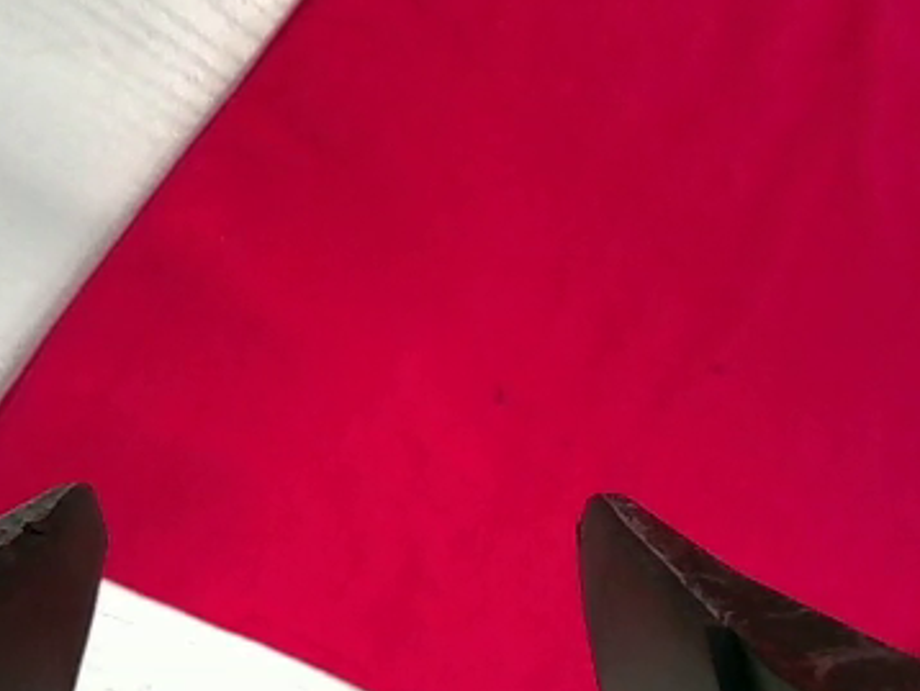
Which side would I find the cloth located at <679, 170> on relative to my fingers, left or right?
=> right
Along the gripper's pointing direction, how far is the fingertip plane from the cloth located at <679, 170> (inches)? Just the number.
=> 4.4
